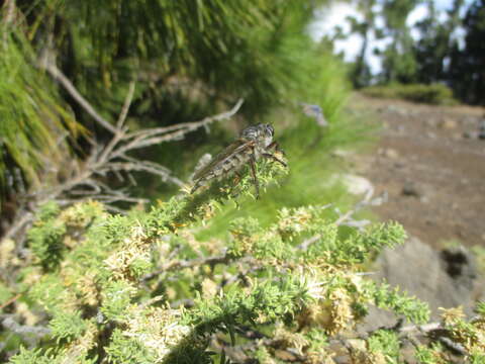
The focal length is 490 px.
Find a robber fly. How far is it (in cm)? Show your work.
Position in the image: (240, 156)
Endpoints: (190, 192), (274, 132)
Span in the image = √((274 - 190)² + (192 - 132)²) = 103 px
Real span ≈ 2.6 cm
Distance = focal length × real span / span in the image = 490 × 2.6 / 103 = 12.4 cm
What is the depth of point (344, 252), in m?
0.136
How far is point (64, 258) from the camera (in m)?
0.158
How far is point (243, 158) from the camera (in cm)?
11.9
